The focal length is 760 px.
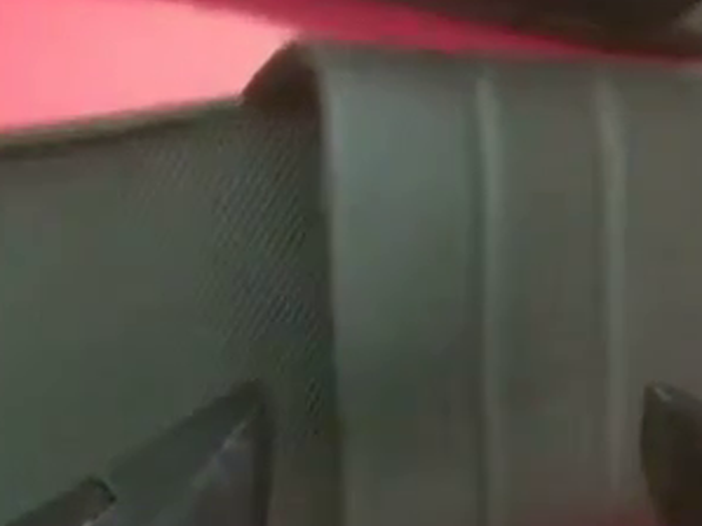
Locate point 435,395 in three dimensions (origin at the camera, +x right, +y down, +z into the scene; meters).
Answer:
(0.013, 0.021, 0.116)

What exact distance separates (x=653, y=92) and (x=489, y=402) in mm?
65

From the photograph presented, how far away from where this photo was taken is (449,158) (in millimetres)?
115

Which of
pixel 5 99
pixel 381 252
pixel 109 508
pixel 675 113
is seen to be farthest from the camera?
pixel 5 99

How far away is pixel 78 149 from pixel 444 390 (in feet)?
0.27

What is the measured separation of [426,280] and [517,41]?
8.9 centimetres

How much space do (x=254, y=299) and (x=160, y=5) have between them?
72 millimetres

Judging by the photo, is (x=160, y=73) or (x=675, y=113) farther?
(x=160, y=73)

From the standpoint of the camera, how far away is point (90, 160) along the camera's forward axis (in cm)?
14.4

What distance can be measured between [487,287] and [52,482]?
0.09 m

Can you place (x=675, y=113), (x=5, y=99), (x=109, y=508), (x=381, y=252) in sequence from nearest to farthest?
(x=109, y=508) → (x=381, y=252) → (x=675, y=113) → (x=5, y=99)

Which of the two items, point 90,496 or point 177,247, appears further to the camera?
point 177,247

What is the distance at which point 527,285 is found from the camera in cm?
12.1

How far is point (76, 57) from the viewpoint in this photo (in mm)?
167

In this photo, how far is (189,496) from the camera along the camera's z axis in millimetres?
73

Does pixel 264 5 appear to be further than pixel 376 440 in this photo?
Yes

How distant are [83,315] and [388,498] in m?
0.07

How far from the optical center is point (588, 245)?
0.412ft

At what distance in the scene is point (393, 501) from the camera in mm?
116

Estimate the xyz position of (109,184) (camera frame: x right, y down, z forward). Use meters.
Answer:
(-0.045, -0.014, 0.144)

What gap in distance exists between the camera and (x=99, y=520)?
0.07m

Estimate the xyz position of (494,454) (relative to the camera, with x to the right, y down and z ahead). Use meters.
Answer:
(0.024, 0.032, 0.122)

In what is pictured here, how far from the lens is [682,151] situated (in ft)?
0.45
